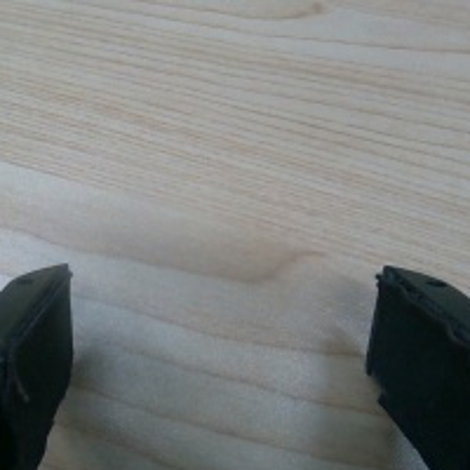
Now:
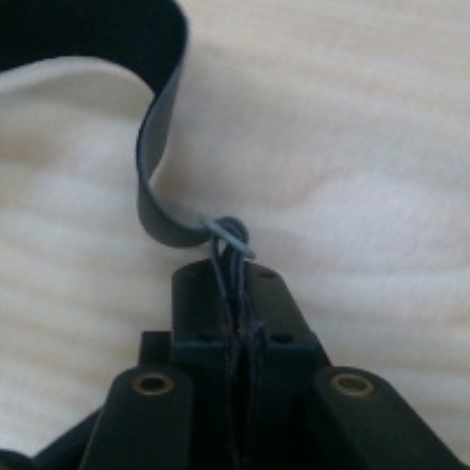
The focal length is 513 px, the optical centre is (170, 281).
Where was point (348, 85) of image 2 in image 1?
[322, 181]
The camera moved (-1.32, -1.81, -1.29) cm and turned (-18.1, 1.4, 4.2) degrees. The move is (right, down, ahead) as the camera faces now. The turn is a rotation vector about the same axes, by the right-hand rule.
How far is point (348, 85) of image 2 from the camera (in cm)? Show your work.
In image 1: (322, 181)
Lens distortion: small
With the camera's turn undone = (322, 181) rotated by (18.1, -1.4, -4.2) degrees = (312, -16)
Disparity in y = -16 - 85 = -101 px
Pixels from centre = -16 - 281 = -297 px
Depth = (focal length * move down - pixels from centre * move ahead) / disparity = (513 * (-1.81) - (-297) * (-1.29)) / (-101) = (-928.53 - 383.13) / (-101) = -1311.66 / (-101) = 13.0 cm
